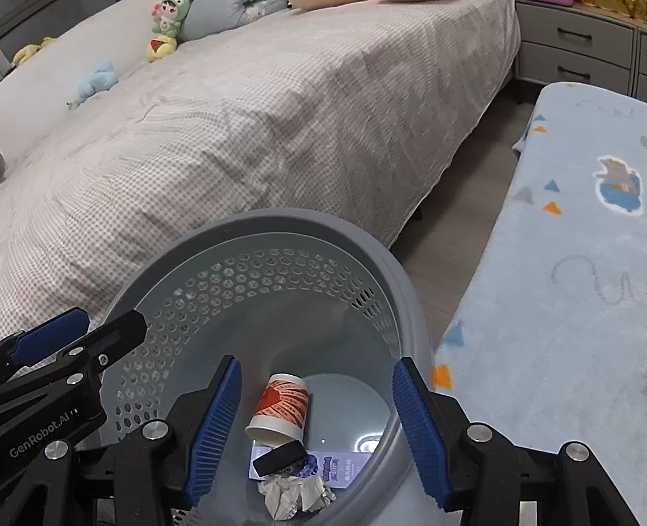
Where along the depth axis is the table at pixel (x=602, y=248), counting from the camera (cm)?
20.4
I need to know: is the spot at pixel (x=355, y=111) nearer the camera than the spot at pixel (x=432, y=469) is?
no
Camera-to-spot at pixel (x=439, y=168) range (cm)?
76.2
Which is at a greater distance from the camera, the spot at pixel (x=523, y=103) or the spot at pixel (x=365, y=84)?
spot at pixel (x=523, y=103)
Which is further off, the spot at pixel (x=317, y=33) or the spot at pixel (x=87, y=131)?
spot at pixel (x=87, y=131)
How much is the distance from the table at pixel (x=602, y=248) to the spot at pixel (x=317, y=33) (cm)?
59.1
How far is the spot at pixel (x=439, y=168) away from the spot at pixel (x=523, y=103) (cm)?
79.9
